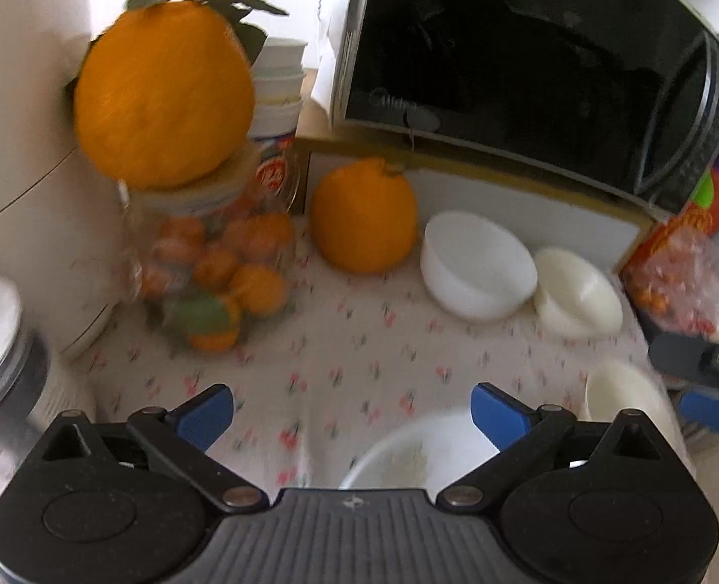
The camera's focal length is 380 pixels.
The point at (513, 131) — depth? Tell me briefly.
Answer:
11.6 inches, roughly.
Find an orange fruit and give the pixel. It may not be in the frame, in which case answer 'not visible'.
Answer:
(363, 214)
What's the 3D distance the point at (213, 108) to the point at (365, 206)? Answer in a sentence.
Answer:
The distance is about 6.3 inches.
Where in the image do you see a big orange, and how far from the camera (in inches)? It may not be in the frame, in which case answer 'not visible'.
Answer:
(163, 93), 4.8 inches
